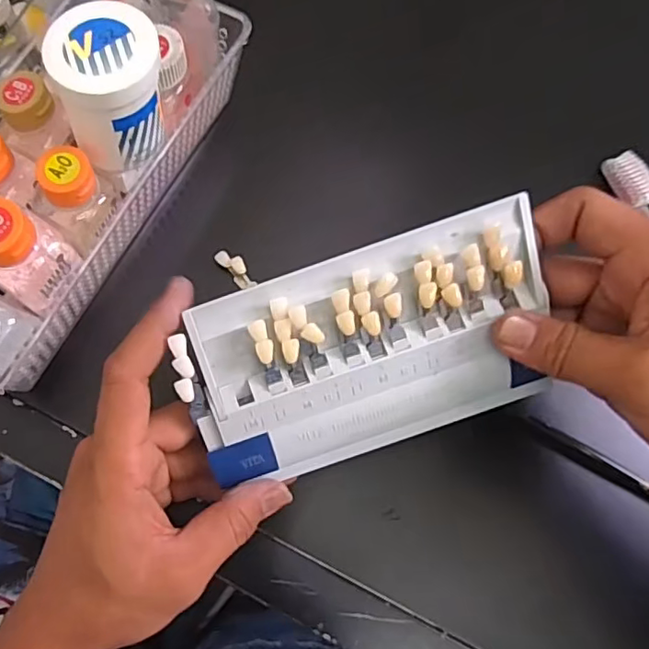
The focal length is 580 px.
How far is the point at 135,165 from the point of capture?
0.316 metres

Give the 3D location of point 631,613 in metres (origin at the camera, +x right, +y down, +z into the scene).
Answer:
(0.256, 0.255, 0.562)

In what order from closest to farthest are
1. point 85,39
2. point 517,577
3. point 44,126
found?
point 85,39
point 44,126
point 517,577

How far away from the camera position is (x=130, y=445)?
0.789 ft

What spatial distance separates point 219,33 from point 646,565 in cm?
55.0

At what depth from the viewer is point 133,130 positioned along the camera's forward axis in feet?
0.961

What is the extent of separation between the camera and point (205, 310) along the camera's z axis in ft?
0.848

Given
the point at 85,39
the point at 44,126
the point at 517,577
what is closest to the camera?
the point at 85,39

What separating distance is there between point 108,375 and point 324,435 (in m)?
0.111

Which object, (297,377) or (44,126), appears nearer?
(297,377)

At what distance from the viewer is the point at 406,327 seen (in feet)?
0.951

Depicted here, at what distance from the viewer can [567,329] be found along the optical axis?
0.953 feet

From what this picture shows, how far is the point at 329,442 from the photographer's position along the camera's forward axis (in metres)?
0.292

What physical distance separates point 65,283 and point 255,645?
0.316 meters

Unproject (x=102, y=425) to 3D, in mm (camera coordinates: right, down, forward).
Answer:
(-99, 45, 239)

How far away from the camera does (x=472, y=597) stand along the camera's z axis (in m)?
0.630

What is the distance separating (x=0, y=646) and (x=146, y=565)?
8.9 cm

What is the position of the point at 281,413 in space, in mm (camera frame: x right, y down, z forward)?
(-23, 44, 278)

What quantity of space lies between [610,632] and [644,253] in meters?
0.440

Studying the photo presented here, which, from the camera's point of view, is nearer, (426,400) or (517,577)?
(426,400)

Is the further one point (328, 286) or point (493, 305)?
point (493, 305)

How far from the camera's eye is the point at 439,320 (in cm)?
29.4

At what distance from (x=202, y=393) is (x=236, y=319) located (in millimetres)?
39
